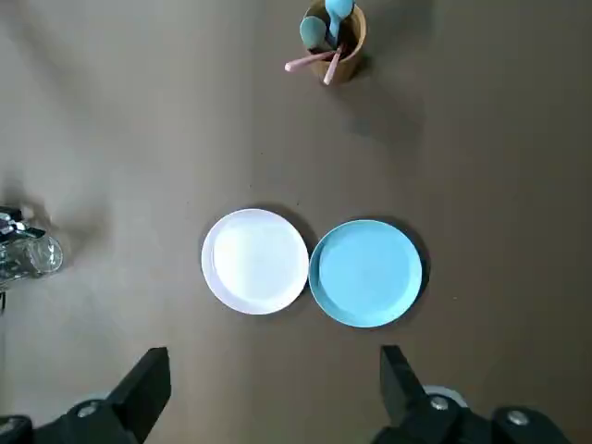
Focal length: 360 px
**Question:** In the direction the gripper is pointing, how far off is the handle at pixel x=297, y=64 in cm?
**Answer:** Around 25.2 cm to go.

**Question:** If I want the fingers aimed exactly at the handle at pixel x=297, y=64, how do I shift them without going forward in cm?
**Answer:** Move 0.8 cm right and 19.8 cm up.

